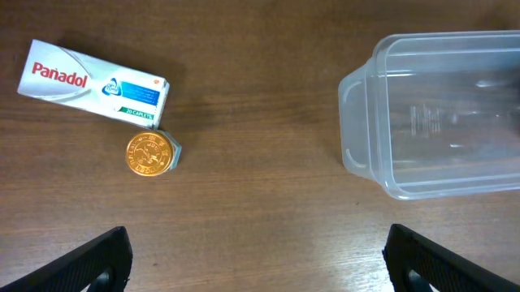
Would you mind estimating how wide the white Panadol box seen at (71, 79) is, in millimeters? Return JSON. Answer: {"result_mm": 49}
The white Panadol box seen at (71, 79), length end to end, in millimeters? Return JSON. Answer: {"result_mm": 124}
what depth is the small gold-lidded jar seen at (152, 148) at
Measure in millimeters. Return JSON. Answer: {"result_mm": 226}
How far from the camera would you say the white Panadol box seen at (71, 79) is, in millimeters? Return JSON. Answer: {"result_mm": 239}
